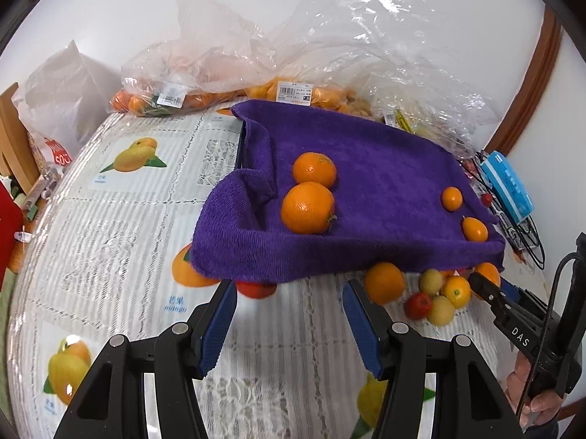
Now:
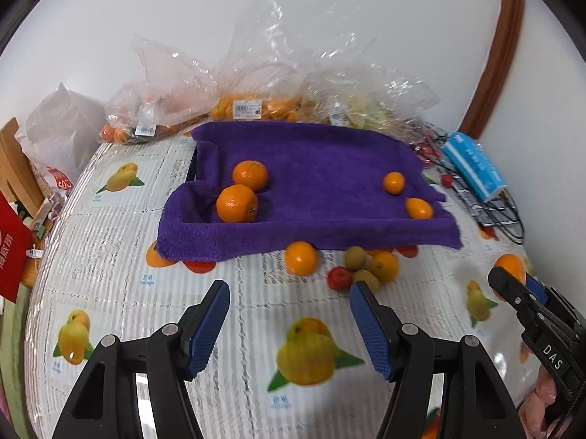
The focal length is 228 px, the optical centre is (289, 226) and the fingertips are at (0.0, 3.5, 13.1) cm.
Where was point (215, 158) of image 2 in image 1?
[266, 144]
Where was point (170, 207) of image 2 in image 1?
[218, 204]
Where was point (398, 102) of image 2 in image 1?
[469, 116]
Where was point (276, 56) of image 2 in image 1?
[367, 35]
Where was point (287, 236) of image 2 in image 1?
[363, 253]
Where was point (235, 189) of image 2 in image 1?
[310, 188]
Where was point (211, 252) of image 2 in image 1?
[275, 272]
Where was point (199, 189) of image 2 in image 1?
[253, 181]
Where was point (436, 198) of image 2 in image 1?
[490, 220]
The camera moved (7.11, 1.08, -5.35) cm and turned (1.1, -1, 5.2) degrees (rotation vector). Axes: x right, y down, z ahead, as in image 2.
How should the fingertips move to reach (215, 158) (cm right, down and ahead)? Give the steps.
In image 1: (266, 144)
Lens distortion: too large to triangulate
Depth by eye ≈ 28.2 cm
Right of the camera ≈ -9.8 cm
Down from the camera ≈ -9.0 cm
Offset = (right, down, depth) − fingertips = (-9.8, -9.0, 28.2) − (0.0, 3.5, 13.1) = (-9.8, -12.5, 15.1) cm
Between the fingers? no
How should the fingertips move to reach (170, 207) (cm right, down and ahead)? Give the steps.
In image 1: (218, 204)
Lens distortion: too large to triangulate
Depth by eye ≈ 20.5 cm
Right of the camera ≈ -11.8 cm
Down from the camera ≈ -1.9 cm
Offset = (right, down, depth) − fingertips = (-11.8, -1.9, 20.5) − (0.0, 3.5, 13.1) = (-11.8, -5.4, 7.4) cm
Between the fingers? no
